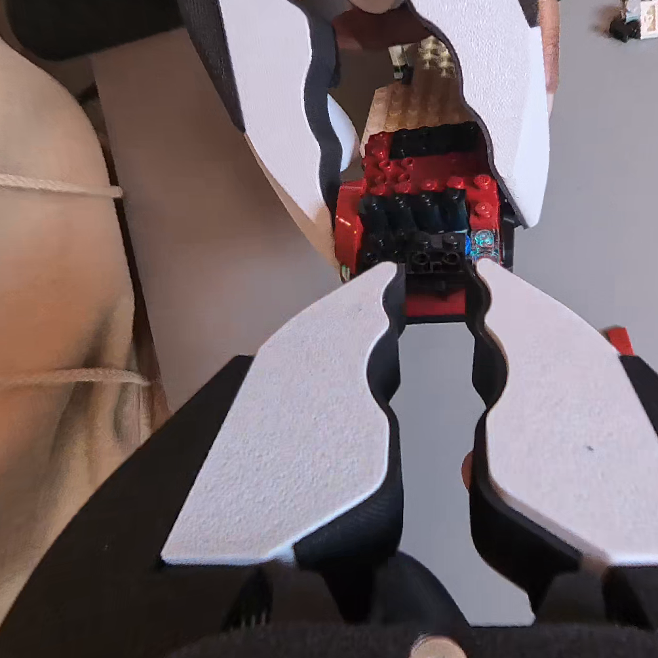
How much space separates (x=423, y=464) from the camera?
26.1cm

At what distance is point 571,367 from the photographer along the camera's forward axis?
85mm

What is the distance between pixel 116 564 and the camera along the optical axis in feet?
0.232

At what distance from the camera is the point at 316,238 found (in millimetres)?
178

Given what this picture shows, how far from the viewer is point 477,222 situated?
0.473 feet

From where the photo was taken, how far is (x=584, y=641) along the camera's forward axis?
49 millimetres

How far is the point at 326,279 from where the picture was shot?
291 millimetres

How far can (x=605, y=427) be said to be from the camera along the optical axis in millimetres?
74

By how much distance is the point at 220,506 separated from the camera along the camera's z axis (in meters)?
0.075

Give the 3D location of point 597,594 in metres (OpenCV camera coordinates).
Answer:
(0.030, 0.029, 0.055)
